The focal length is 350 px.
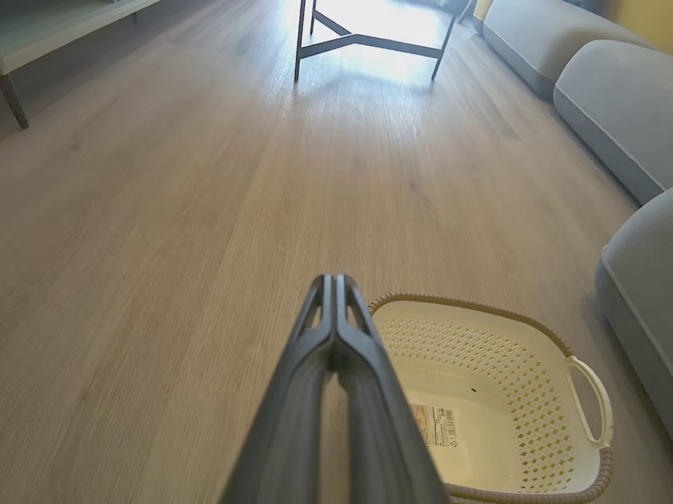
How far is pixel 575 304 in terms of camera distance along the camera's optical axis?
73.5cm

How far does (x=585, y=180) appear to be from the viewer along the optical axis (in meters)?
1.13

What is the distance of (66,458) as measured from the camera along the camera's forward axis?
1.426ft

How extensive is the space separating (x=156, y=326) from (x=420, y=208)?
25.47 inches

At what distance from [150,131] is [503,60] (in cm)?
203.9

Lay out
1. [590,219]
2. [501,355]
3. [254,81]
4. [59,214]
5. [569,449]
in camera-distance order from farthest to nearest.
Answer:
1. [254,81]
2. [590,219]
3. [59,214]
4. [501,355]
5. [569,449]

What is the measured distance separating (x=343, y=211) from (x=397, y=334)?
394mm

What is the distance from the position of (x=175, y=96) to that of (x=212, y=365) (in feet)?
3.06

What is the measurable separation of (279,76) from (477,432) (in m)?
1.31

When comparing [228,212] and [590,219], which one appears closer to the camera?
[228,212]

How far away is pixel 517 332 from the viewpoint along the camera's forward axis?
0.49 m

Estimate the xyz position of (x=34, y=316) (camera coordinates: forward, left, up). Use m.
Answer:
(0.554, 0.488, -0.105)

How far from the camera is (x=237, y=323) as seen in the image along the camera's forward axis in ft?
1.94

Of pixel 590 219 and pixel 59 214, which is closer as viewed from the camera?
pixel 59 214

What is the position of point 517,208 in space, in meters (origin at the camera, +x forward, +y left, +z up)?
(0.949, -0.508, 0.122)

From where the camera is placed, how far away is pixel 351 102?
1248 mm

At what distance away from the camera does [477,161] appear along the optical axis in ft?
3.61

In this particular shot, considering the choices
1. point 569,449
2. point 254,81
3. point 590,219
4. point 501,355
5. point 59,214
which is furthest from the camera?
point 254,81

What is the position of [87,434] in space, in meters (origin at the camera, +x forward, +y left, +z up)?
(0.456, 0.329, -0.242)

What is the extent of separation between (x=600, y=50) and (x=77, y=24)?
5.882ft

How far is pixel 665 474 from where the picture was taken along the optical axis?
511mm

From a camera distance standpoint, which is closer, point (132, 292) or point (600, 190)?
point (132, 292)

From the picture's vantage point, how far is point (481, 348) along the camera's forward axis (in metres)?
0.53
